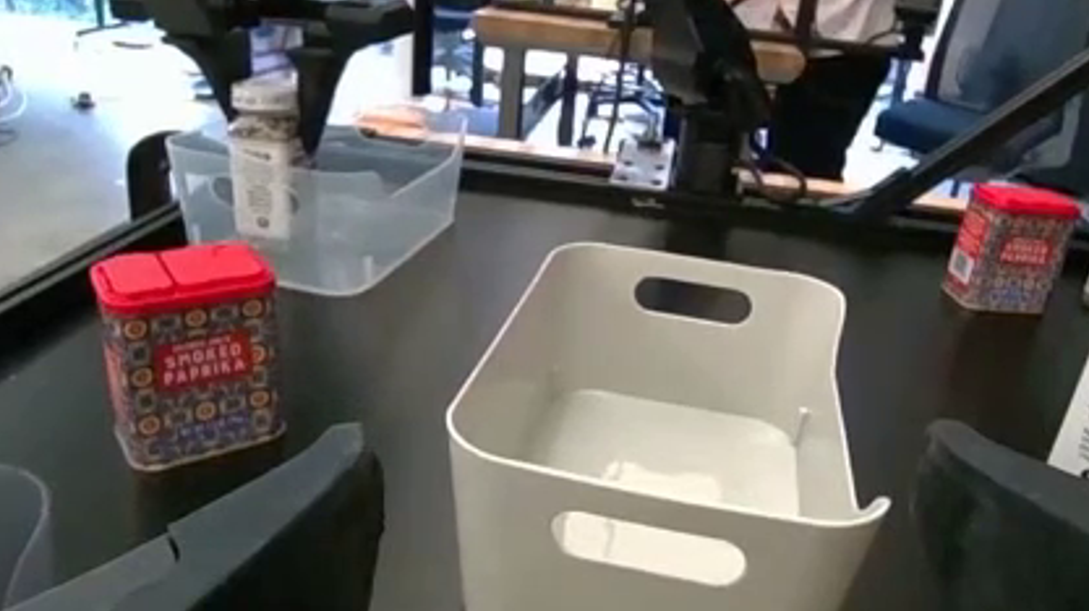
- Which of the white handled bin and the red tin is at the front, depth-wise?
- The red tin
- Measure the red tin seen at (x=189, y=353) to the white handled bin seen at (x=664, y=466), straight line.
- 232 mm
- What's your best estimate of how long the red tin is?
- 101 mm
